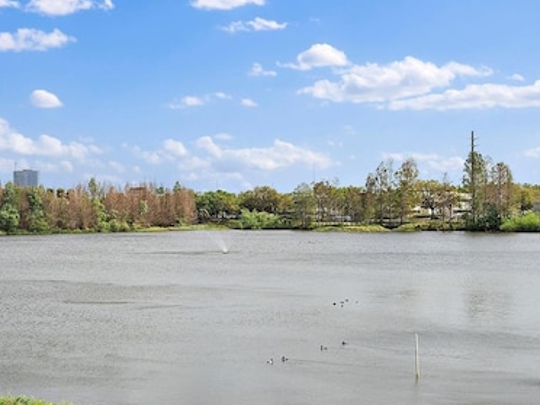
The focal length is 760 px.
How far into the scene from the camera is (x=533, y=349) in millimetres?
18748

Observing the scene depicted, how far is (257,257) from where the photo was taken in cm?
5517

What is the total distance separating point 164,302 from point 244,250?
38.0m

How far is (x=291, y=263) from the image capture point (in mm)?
48687

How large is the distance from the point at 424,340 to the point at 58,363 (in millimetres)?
9269

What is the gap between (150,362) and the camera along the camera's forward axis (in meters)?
16.7

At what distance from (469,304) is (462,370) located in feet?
39.0

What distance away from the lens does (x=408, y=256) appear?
56.0 m

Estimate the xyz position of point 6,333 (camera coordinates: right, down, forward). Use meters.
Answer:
(-7.31, 3.63, 20.51)

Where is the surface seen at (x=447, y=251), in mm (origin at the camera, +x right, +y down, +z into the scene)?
(13952, 3917, 60872)

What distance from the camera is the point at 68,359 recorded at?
16979 mm

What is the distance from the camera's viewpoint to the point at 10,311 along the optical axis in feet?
82.0

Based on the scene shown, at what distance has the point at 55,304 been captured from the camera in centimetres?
2712

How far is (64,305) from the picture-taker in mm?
26728

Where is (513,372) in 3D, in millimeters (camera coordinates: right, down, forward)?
(5034, 3536, 16069)
